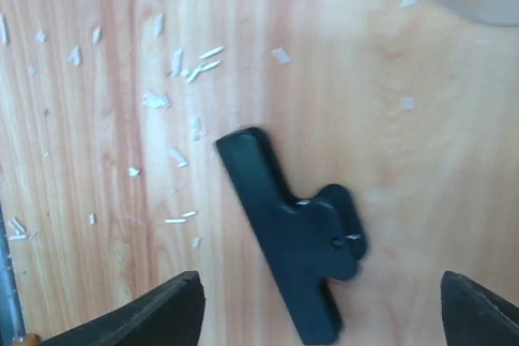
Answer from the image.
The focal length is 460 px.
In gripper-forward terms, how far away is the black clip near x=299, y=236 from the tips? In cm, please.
4
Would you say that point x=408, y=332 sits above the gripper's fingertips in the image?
nope
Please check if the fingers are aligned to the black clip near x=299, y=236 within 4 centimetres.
yep
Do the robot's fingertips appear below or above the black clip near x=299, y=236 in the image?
below
